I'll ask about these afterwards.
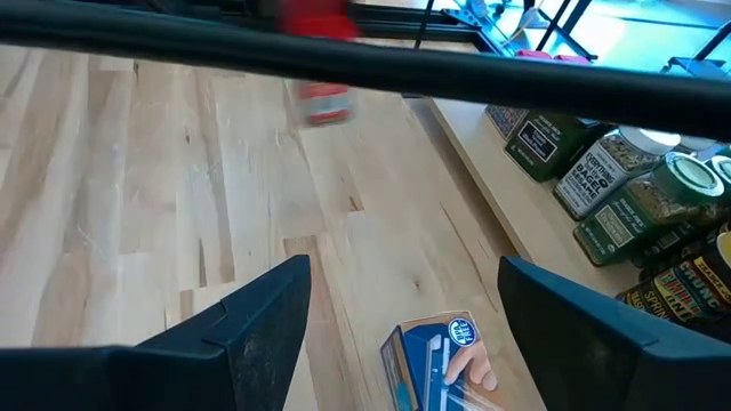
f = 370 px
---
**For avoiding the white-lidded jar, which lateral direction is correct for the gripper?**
left

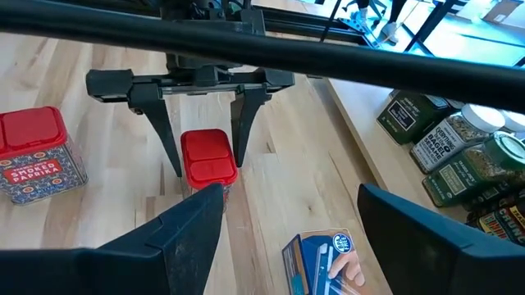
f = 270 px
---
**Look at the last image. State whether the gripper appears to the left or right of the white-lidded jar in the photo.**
left

